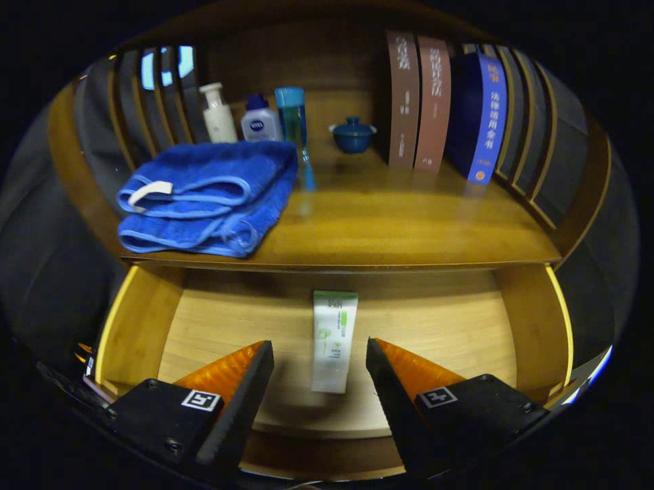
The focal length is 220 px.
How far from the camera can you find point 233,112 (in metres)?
0.35

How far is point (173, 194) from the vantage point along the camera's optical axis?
16.9 cm

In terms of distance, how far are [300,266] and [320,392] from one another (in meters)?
0.15

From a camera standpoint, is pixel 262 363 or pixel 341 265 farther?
pixel 341 265

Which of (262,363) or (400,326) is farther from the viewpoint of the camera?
(400,326)

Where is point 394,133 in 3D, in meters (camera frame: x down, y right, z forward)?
(-0.173, 0.091, 0.256)

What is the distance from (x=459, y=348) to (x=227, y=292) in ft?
0.96

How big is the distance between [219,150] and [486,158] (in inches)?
13.89

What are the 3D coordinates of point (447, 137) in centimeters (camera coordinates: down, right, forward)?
(-22.8, 22.3, 32.0)

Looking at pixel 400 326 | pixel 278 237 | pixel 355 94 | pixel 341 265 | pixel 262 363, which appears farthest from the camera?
pixel 355 94

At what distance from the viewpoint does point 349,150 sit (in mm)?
322

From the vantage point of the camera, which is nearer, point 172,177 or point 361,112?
point 172,177

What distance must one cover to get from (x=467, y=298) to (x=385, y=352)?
0.600 ft

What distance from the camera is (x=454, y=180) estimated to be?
272 millimetres

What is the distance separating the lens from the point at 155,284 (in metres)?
0.21

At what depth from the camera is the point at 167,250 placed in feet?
0.60

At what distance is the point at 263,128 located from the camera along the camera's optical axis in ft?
0.97

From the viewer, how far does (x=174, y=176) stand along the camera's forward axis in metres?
0.18

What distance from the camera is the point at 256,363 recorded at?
4.07 inches

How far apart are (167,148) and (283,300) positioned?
0.32 metres

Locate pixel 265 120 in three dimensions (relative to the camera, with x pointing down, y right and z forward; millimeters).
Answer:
(-223, -92, 284)

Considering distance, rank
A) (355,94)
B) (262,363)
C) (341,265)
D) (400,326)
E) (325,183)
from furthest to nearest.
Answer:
(355,94) > (325,183) > (400,326) > (341,265) > (262,363)

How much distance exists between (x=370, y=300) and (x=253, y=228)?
0.533ft
